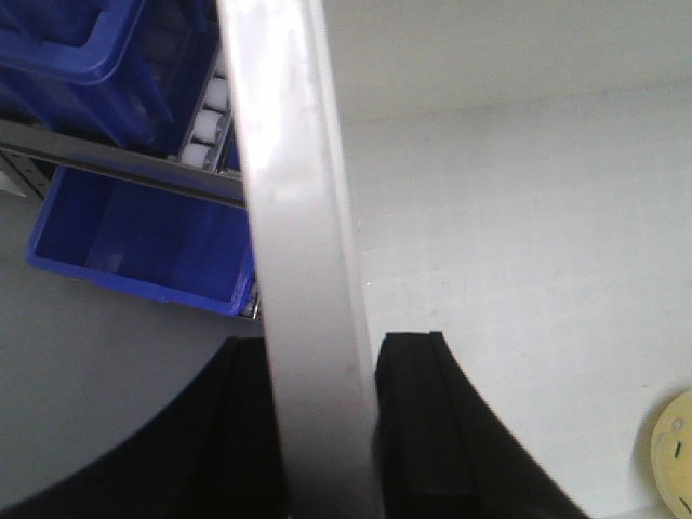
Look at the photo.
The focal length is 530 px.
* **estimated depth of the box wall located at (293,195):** 0.075 meters.
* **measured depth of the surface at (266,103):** 0.072 meters.
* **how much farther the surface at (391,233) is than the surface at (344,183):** 0.223 meters.
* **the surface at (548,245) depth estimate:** 0.310 meters.
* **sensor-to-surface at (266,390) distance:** 0.091 meters.
